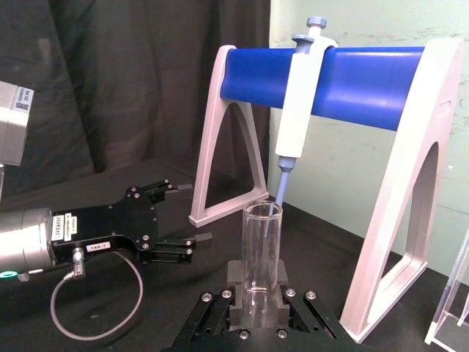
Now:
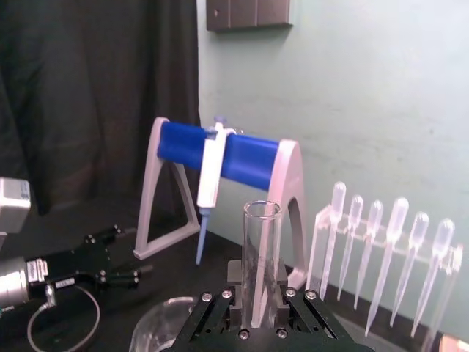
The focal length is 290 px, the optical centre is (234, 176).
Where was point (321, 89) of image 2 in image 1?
[446, 12]
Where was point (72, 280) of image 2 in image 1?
[107, 244]
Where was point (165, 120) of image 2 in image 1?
[231, 48]
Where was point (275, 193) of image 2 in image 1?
[409, 134]
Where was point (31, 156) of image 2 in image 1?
[84, 106]
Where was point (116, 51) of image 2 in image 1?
out of view
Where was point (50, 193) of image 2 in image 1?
[104, 150]
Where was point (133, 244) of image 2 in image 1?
[188, 208]
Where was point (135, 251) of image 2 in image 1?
[190, 217]
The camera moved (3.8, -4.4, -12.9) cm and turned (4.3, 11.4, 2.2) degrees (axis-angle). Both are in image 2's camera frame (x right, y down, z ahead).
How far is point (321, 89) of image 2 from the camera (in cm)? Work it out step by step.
Same point in image 1: (446, 12)
Lens distortion: small
Corrected for the turn = (446, 12) rotated by (-4.3, -11.4, -2.2) degrees = (357, 49)
Disparity in y = 49 - 89 = -40 px
Pixels from centre = 49 - 176 = -127 px
Depth = (focal length × move down - pixels from centre × move ahead) / disparity = (290 × (-4.4) - (-127) × (-12.9)) / (-40) = (-1276 - 1638.3) / (-40) = -2914.3 / (-40) = 72.9 cm
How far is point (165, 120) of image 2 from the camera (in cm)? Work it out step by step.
Same point in image 1: (231, 48)
Lens distortion: small
Corrected for the turn = (231, 48) rotated by (-4.3, -11.4, -2.2) degrees = (169, 72)
Disparity in y = 72 - 120 = -48 px
Pixels from centre = 72 - 176 = -104 px
Depth = (focal length × move down - pixels from centre × move ahead) / disparity = (290 × (-4.4) - (-104) × (-12.9)) / (-48) = (-1276 - 1341.6) / (-48) = -2617.6 / (-48) = 54.5 cm
